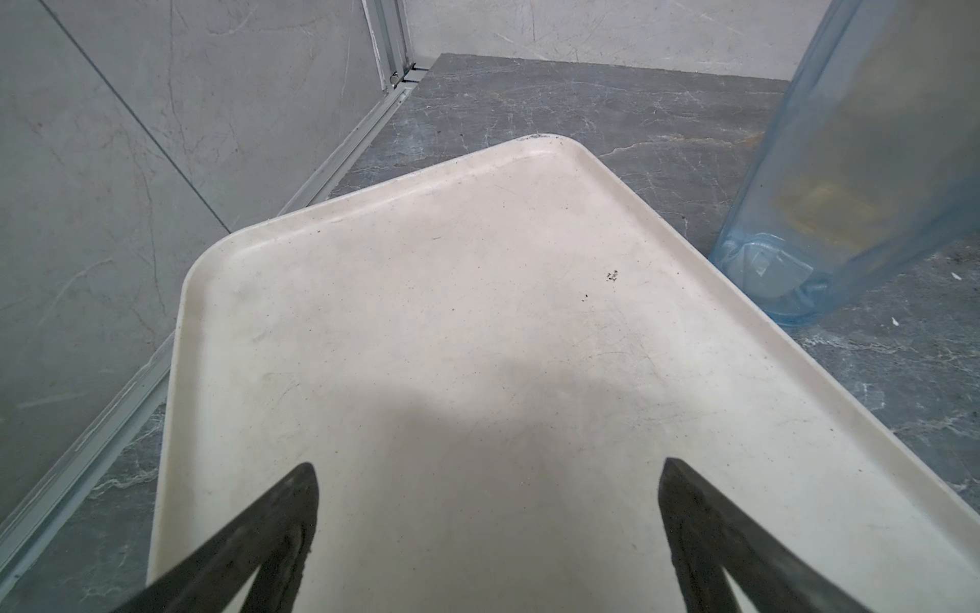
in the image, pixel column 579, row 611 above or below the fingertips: below
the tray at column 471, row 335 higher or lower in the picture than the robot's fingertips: higher
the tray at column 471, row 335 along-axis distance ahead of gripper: 3.7 inches
